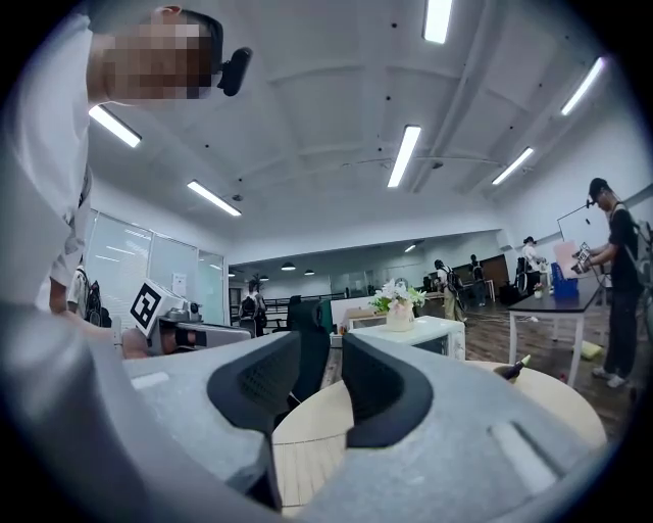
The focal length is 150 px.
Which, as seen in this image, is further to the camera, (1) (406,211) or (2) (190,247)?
(1) (406,211)

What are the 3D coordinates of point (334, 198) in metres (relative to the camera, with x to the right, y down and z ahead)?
(0.257, -1.502, 3.768)

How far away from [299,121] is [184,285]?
374.4cm

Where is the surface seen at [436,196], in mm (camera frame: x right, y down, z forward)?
(2979, -1631, 3430)

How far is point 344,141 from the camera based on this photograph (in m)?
2.407

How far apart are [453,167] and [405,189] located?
4.272 ft

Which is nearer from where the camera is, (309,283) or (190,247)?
(190,247)

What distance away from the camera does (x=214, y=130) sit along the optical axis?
174.0cm

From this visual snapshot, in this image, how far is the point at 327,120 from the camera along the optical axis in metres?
1.977

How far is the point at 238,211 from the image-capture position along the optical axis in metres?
2.726

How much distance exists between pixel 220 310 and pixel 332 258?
11.342 ft

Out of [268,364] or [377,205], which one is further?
[377,205]

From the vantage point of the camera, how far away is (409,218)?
11.378 ft

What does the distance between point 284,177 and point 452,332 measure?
360.2 centimetres

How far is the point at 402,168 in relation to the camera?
202.1cm

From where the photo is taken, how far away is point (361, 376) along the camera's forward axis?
73mm

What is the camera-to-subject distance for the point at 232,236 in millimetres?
4118

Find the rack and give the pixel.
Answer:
[297,465]
